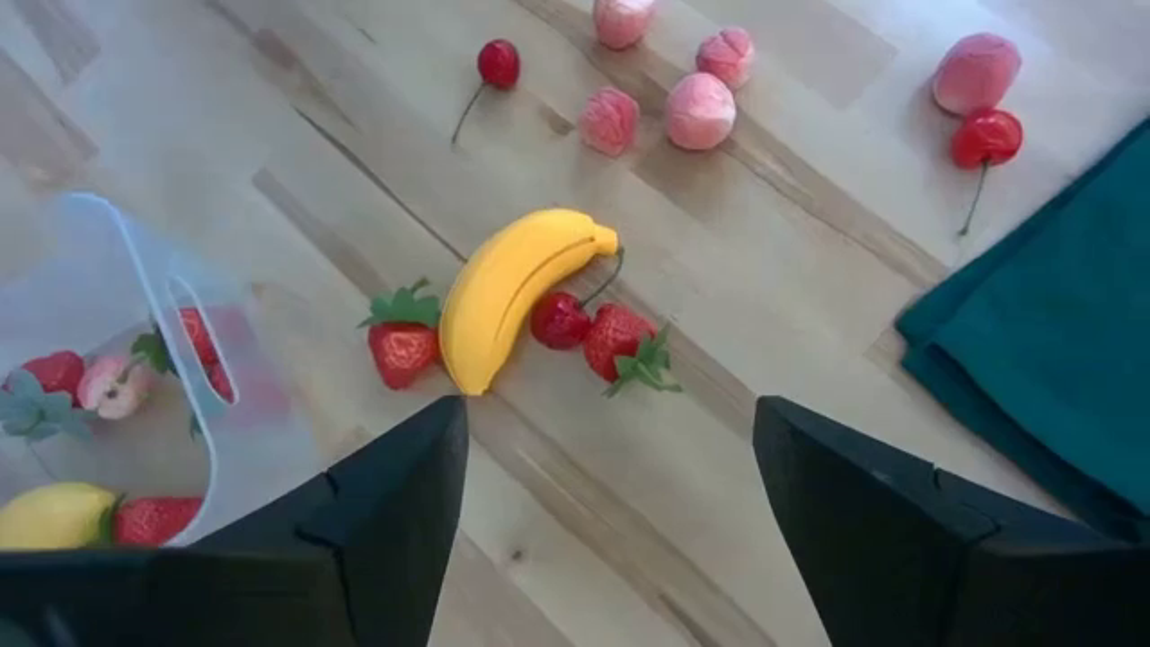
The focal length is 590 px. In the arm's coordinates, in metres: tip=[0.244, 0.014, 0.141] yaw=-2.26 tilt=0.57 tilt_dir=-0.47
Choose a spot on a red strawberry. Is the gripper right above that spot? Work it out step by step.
Red strawberry: pixel (153, 518)
Going straight down, the gripper lands at: (645, 431)
Gap right in the picture ≈ -0.203 m
Gap up in the picture ≈ -0.037 m
Picture right, in the arm's axes = (cos(yaw), sin(yaw)) = (cos(-2.26), sin(-2.26)) = (-0.636, -0.772)
Picture up, in the arm's axes = (-sin(yaw), cos(yaw)) = (0.772, -0.636)
Move = gap right · picture right + gap up · picture up = -0.203 · (-0.636, -0.772) + (-0.037) · (0.772, -0.636) = (0.101, 0.180) m
Target = tip + move = (0.244, 0.014) + (0.101, 0.180) = (0.345, 0.194) m
Distance to move = √(0.101² + 0.180²) = 0.206 m
Lined up (within 0.02 m)? 0.206 ≥ 0.02, so no
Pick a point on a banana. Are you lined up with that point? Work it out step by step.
Banana: pixel (545, 245)
Going straight down, the gripper lands at: (645, 431)
Gap right in the picture ≈ -0.040 m
Gap up in the picture ≈ 0.077 m
Picture right, in the arm's axes = (cos(yaw), sin(yaw)) = (cos(-2.26), sin(-2.26)) = (-0.636, -0.772)
Picture up, in the arm's axes = (-sin(yaw), cos(yaw)) = (0.772, -0.636)
Move = gap right · picture right + gap up · picture up = -0.040 · (-0.636, -0.772) + 0.077 · (0.772, -0.636) = (0.085, -0.018) m
Target = tip + move = (0.244, 0.014) + (0.085, -0.018) = (0.329, -0.004) m
Distance to move = √(0.085² + (-0.018)²) = 0.087 m
Lined up (within 0.02 m)? 0.087 ≥ 0.02, so no
